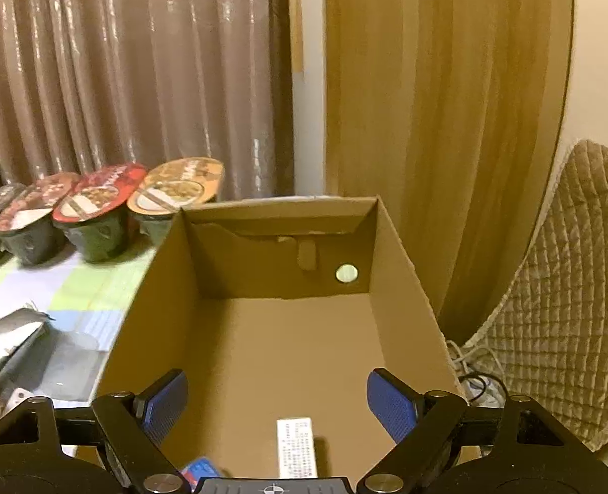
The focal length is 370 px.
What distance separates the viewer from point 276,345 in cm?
38.7

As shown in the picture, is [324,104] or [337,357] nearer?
[337,357]

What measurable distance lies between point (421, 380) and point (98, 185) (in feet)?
1.77

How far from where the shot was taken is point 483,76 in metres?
0.57

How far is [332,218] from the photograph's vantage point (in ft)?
1.27

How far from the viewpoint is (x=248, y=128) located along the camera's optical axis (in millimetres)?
1417

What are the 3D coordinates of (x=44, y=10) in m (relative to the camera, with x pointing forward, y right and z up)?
(0.977, -0.956, 0.952)

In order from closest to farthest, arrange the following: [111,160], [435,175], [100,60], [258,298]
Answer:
[258,298] < [435,175] < [100,60] < [111,160]

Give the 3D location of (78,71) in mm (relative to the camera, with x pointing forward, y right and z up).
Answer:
(1148, -837, 701)

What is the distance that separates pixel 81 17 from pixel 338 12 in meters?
1.16

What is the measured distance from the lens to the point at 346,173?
662mm

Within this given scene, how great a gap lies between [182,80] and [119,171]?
88.6 centimetres

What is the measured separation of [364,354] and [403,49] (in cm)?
47.8

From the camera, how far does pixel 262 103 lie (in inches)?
53.38

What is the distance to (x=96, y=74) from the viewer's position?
3.942 ft

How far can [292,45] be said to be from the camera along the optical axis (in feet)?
2.85

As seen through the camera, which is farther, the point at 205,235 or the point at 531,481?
the point at 205,235

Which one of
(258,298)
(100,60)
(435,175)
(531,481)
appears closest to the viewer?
(531,481)

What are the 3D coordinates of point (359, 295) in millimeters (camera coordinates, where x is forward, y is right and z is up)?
(448, 68, -58)

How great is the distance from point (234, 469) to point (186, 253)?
225 millimetres

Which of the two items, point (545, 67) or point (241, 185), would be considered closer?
point (545, 67)

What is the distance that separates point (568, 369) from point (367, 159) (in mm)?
521

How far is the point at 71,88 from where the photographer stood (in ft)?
3.84
